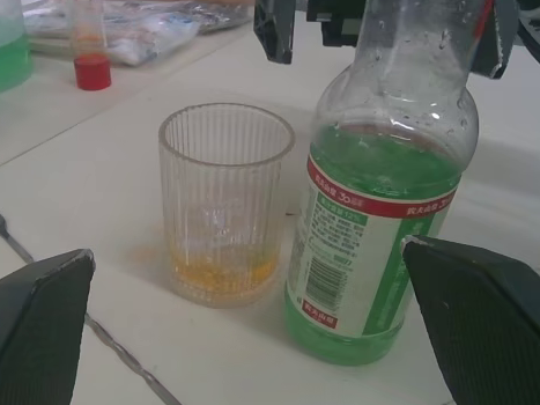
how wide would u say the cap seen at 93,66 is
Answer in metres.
Around 0.035 metres.

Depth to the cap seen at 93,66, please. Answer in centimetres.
Around 47.9 centimetres.

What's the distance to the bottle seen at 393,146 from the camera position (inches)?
Around 6.6 inches.

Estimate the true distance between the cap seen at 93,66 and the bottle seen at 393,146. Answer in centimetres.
Around 38.8 centimetres.

